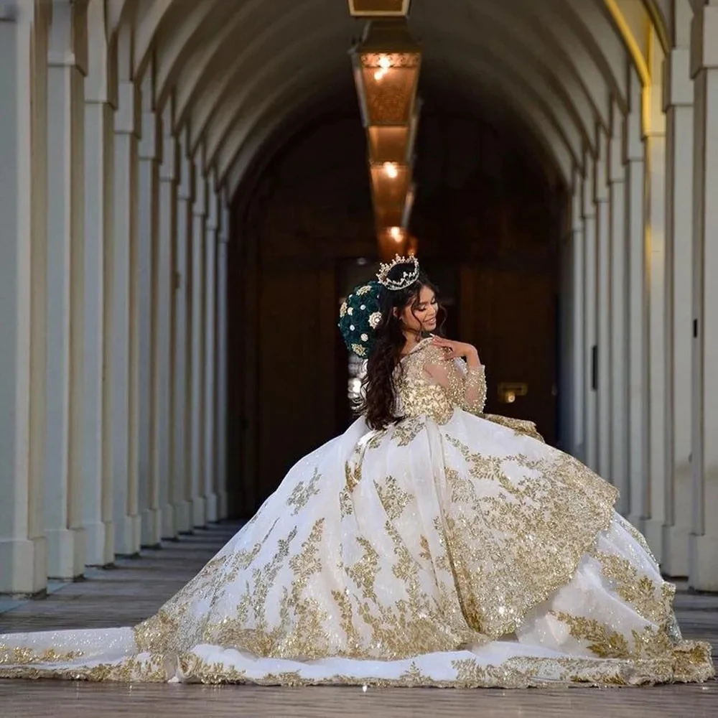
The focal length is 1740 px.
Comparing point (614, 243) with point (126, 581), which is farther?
point (614, 243)

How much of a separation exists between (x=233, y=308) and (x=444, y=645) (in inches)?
769

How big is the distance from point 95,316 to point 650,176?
4772 mm

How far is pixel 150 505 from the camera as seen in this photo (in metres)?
16.8

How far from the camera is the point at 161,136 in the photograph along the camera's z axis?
17328 millimetres

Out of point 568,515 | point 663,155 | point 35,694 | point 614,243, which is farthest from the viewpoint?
point 614,243

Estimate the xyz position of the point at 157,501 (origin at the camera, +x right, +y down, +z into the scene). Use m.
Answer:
(-1.98, 1.40, 17.12)

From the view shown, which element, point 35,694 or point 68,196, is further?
point 68,196

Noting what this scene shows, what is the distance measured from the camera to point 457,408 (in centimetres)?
760

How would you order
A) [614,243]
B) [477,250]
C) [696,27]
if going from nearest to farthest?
[696,27] < [614,243] < [477,250]

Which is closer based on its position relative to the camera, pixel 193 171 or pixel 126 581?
pixel 126 581

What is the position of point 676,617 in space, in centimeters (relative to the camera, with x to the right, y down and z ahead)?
(177, 144, 971)

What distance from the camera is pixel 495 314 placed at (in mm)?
26891

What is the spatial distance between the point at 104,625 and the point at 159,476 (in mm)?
9496

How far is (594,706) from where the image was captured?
19.5 feet

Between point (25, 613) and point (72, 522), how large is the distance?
2916 millimetres

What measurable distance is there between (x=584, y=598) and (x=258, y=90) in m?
16.8

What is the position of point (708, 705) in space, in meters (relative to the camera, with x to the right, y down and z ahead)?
(1.21, 1.20, 6.02)

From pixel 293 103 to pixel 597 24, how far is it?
8.89 m

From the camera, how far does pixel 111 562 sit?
13.7 metres

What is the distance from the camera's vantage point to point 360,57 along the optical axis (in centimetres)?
1061

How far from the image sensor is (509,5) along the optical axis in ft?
65.5

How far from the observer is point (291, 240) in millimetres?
27406
